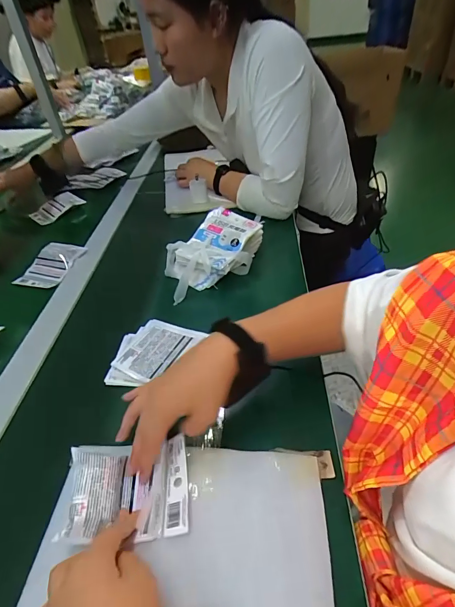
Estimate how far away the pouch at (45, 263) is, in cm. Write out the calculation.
Edge pixels: (12, 283), (86, 249)
Physical size ≈ 16.4 cm
Apparent size = √((86 - 12)² + (283 - 249)²) = 81 px
Focal length ≈ 350 px
Depth = focal length · physical size / apparent size = 350 · 16.4 / 81 = 70.9 cm
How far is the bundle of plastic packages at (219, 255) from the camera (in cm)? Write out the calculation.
Edge pixels: (164, 270), (262, 227)
Physical size ≈ 19.8 cm
Apparent size = √((262 - 164)² + (270 - 227)²) = 107 px
Depth = focal length · physical size / apparent size = 350 · 19.8 / 107 = 64.8 cm
